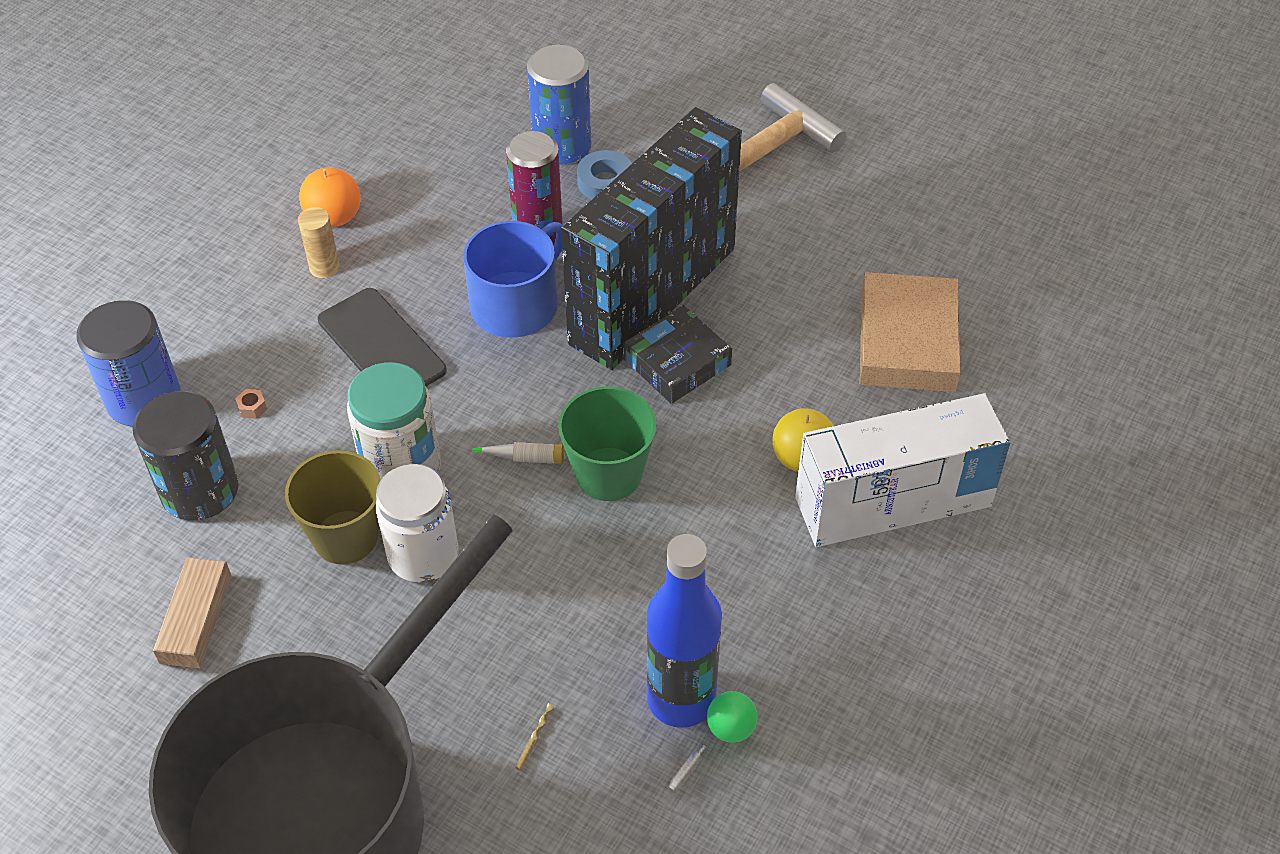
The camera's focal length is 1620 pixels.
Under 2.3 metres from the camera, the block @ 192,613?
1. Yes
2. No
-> 1. Yes
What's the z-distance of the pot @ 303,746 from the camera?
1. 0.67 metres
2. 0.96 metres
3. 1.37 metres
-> 3. 1.37 metres
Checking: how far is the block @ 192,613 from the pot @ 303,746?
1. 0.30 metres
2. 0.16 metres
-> 2. 0.16 metres
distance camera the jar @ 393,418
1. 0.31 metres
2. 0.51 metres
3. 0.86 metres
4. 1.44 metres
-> 4. 1.44 metres
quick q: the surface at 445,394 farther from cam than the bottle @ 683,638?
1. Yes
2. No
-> 1. Yes
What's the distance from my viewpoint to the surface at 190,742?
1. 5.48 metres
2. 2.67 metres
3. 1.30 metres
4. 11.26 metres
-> 3. 1.30 metres
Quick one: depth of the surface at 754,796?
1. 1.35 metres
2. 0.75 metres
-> 1. 1.35 metres
